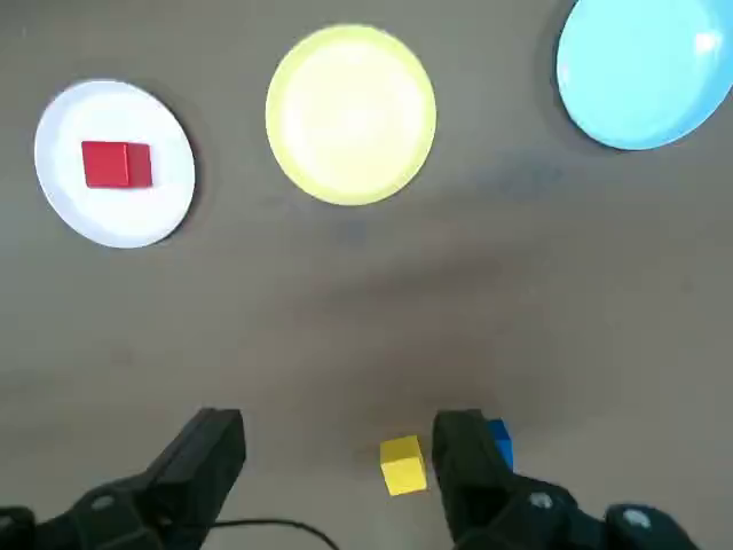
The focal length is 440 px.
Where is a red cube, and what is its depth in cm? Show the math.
Pixel: (116, 165)
Edge pixels: (116, 142), (116, 188)
Size in pixels = 188 - 142 = 46 px
Physical size ≈ 4.8 cm
Distance from the camera = focal length * physical size / size in pixels = 440 * 4.8 / 46 = 45.9 cm
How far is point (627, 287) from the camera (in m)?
0.53
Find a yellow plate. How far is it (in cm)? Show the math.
Pixel: (349, 109)
Edge pixels: (351, 25), (351, 204)
Size in pixels = 204 - 25 = 179 px
Physical size ≈ 18.6 cm
Distance from the camera = focal length * physical size / size in pixels = 440 * 18.6 / 179 = 45.7 cm
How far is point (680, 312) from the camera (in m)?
0.54
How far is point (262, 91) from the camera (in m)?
0.49
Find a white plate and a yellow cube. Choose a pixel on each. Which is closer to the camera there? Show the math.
White plate: at (95, 109), depth ≈ 49.6 cm
Yellow cube: at (401, 457), depth ≈ 55.3 cm
Comparison: 49.6 < 55.3
Closer to the camera: white plate
